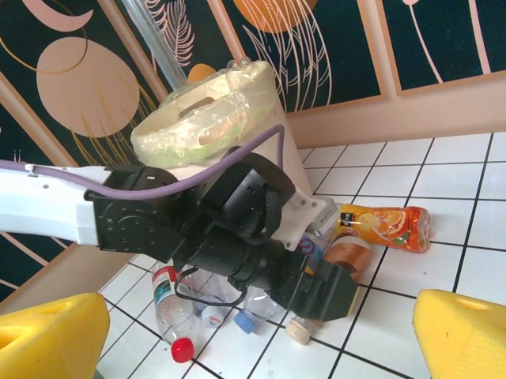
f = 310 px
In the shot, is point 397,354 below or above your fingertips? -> Below
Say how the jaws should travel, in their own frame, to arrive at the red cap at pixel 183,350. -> 0.101 meters to the left, 0.327 meters down and 0.227 meters forward
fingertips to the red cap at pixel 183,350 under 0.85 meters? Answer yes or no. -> Yes
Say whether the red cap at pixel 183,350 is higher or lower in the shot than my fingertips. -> Lower
